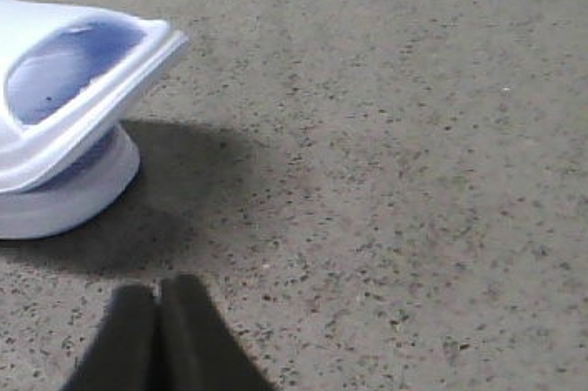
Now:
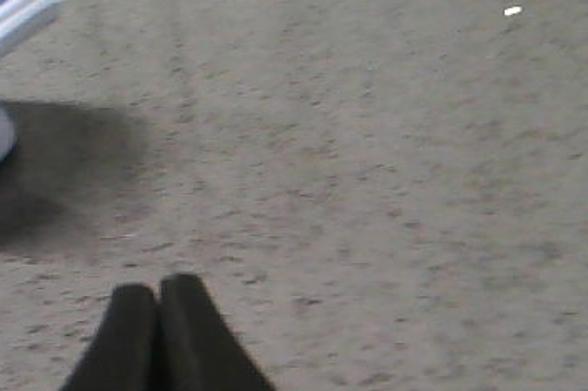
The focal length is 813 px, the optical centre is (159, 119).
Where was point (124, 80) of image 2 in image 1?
[244, 99]
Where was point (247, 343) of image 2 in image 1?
[397, 387]
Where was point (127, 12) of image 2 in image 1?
[241, 25]
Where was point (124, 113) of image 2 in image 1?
[245, 135]
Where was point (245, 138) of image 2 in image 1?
[376, 165]
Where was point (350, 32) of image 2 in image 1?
[479, 49]
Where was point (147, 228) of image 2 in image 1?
[282, 260]
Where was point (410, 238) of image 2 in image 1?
[561, 280]
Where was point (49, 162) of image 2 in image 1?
[176, 185]
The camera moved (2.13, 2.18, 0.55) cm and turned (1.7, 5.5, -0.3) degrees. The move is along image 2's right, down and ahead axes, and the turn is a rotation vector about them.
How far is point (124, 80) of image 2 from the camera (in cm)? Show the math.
In image 1: (244, 99)
Lens distortion: small
Without the rotation = (244, 99) rotated by (-1.7, -5.5, 0.3) degrees = (166, 123)
Disparity in y = 123 - 80 = 43 px
Pixels from centre = 123 - 119 = 4 px
Depth = (focal length * move down - pixels from centre * move ahead) / disparity = (813 * 2.18 - 4 * 0.55) / 43 = (1772.34 - 2.2) / 43 = 1770.14 / 43 = 41.2 cm
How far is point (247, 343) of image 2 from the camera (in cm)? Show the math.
In image 1: (397, 387)
Lens distortion: small
Without the rotation = (397, 387) rotated by (-1.7, -5.5, 0.3) degrees = (315, 409)
Disparity in x = 315 - 247 = 68 px
Pixels from centre = 315 - 159 = 156 px
Depth = (focal length * move right - pixels from centre * move ahead) / disparity = (813 * 2.13 - 156 * 0.55) / 68 = (1731.69 - 85.8) / 68 = 1645.89 / 68 = 24.2 cm
